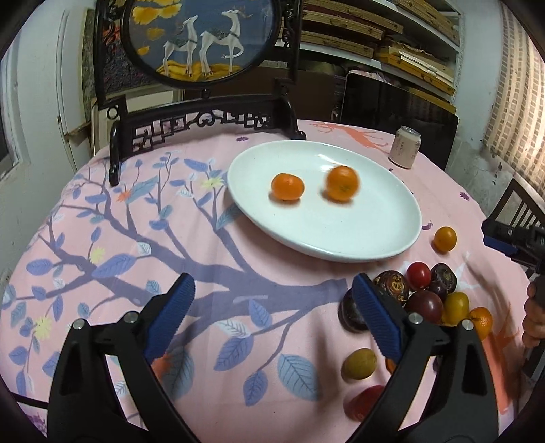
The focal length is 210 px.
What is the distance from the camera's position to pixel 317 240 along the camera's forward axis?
211 mm

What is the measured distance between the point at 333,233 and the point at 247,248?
0.094 meters

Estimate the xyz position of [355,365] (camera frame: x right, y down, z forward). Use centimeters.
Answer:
(5.8, 10.5, 11.1)

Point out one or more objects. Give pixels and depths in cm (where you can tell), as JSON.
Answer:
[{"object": "white plate", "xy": [375, 252]}, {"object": "larger orange", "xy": [342, 183], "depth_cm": 25.7}, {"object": "small mandarin", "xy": [287, 186], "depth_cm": 23.5}]

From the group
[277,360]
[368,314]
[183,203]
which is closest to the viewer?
[368,314]

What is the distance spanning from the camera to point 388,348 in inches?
2.50

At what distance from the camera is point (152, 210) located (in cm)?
23.2

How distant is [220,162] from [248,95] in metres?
0.173

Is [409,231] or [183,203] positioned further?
[183,203]

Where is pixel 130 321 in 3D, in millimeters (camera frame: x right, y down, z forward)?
(-58, 43, 63)

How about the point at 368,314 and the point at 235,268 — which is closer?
the point at 368,314

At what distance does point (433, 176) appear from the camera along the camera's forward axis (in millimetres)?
405

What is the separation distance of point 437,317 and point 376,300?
0.390 feet

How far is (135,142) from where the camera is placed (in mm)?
322

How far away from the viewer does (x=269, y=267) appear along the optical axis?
0.189 m

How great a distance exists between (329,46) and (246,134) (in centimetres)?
92.3

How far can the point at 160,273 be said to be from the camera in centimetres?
17.0

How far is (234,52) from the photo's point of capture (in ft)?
1.002
